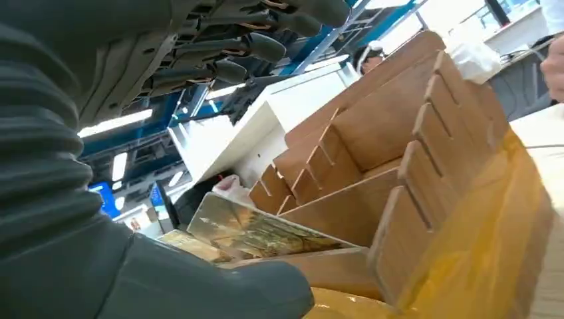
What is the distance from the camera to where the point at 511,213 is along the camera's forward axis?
14.2 centimetres

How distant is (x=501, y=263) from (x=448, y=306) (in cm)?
4.8

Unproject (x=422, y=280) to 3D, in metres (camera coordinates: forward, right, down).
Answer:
(0.096, 0.045, 0.039)

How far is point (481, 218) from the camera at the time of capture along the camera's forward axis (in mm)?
126

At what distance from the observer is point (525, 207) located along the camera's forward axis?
0.153 m

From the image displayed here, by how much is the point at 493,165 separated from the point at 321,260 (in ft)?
0.349

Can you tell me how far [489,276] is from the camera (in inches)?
4.62

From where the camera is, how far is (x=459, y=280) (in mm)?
105

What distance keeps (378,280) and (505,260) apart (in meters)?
0.081

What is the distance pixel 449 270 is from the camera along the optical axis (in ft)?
0.341

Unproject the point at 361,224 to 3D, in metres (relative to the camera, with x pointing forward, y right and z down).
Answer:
(0.138, 0.035, 0.029)

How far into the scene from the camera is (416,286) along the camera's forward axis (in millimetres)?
94

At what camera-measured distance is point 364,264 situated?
96 millimetres
